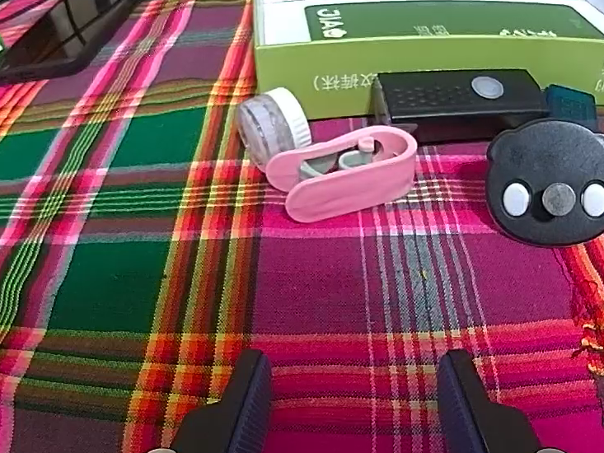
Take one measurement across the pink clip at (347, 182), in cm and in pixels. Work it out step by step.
Physical size: about 2.5 cm
Edges: (335, 138), (355, 210)
Size in the image = sqrt((355 - 335)^2 + (210 - 138)^2) = 75 px
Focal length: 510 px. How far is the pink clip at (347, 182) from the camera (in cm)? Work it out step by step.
Distance = focal length * physical size / size in the image = 510 * 2.5 / 75 = 17.0 cm
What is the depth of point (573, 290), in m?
0.14
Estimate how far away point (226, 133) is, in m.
0.20
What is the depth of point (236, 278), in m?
0.15
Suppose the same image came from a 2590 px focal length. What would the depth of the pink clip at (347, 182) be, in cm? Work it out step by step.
Distance = focal length * physical size / size in the image = 2590 * 2.5 / 75 = 86.3 cm
